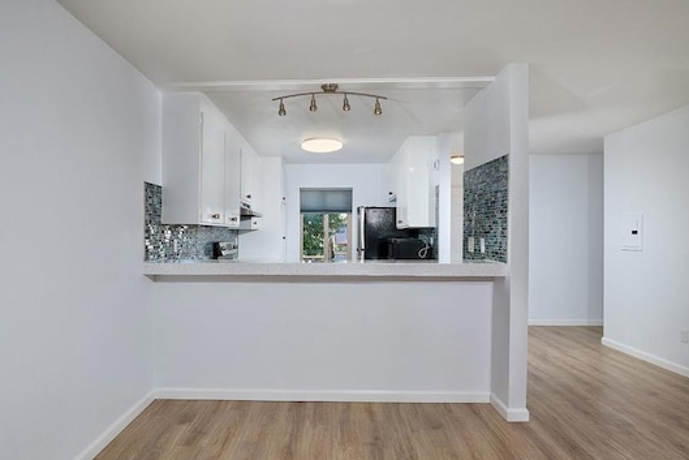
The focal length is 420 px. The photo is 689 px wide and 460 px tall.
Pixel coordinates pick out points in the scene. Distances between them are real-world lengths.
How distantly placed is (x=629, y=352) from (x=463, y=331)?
2609mm

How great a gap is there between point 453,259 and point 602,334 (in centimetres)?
235

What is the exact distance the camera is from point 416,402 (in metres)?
3.06

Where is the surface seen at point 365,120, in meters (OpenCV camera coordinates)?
(0.19, -1.05, 4.07)

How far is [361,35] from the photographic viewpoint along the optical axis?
2333 mm

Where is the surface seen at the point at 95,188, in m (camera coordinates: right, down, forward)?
(-1.38, -0.23, 2.24)

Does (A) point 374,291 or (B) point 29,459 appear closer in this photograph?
(B) point 29,459

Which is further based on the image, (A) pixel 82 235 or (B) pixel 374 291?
(B) pixel 374 291

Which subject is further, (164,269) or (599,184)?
(599,184)

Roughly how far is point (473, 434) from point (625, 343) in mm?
3008

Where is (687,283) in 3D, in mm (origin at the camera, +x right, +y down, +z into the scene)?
(3007, 475, 3874)

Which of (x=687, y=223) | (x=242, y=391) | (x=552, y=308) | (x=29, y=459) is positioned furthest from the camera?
(x=552, y=308)

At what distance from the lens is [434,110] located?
371 cm

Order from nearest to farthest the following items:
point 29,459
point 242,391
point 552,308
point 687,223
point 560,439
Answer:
point 29,459 < point 560,439 < point 242,391 < point 687,223 < point 552,308

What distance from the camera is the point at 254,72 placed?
2.82 metres

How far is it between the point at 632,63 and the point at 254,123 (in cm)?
301

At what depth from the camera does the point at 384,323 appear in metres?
3.10

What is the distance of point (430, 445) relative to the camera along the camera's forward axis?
8.04 ft

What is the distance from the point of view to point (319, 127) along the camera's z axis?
4310 millimetres

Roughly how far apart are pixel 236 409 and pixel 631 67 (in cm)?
351

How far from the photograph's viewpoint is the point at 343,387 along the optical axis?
3073mm

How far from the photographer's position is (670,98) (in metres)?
3.64

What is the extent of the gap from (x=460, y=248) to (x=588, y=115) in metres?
1.82
